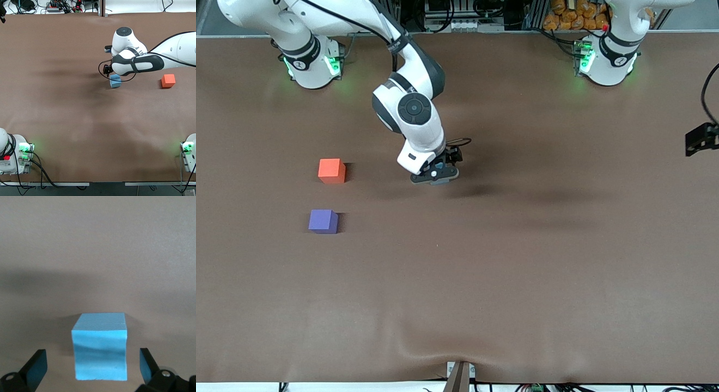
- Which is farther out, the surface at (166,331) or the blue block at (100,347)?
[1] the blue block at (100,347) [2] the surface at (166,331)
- 2
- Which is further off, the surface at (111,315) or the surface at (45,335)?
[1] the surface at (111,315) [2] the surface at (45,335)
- 2
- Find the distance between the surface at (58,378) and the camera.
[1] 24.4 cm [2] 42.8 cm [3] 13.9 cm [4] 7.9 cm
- 1
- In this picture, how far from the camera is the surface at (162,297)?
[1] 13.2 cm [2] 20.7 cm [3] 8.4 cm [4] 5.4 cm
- 2
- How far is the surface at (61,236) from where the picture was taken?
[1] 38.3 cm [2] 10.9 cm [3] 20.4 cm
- 3
